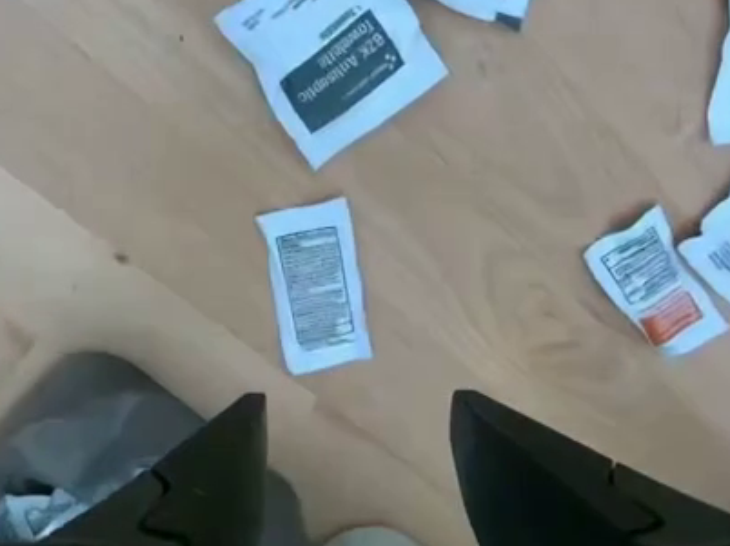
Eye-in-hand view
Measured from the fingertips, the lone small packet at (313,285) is 10 cm away.
